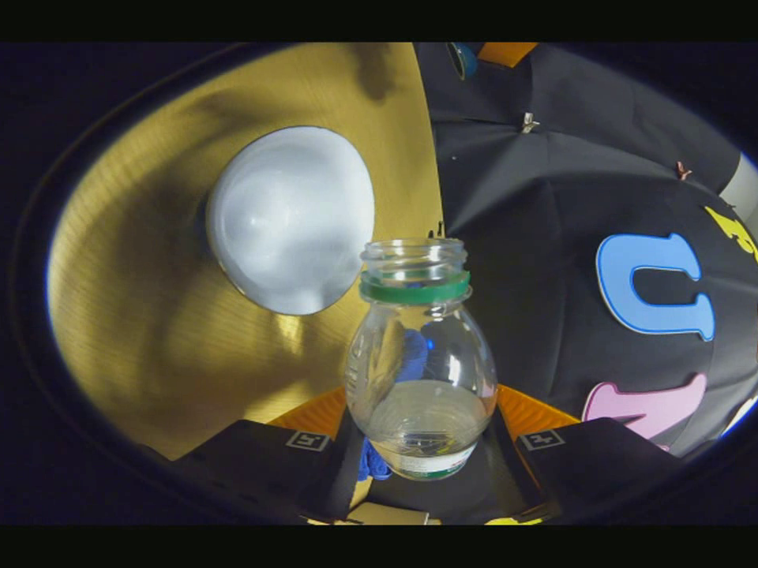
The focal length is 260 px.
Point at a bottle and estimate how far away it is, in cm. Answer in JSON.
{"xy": [418, 381], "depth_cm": 9.0}
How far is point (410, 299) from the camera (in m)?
0.084
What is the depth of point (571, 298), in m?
0.547
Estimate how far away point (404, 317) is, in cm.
8.9
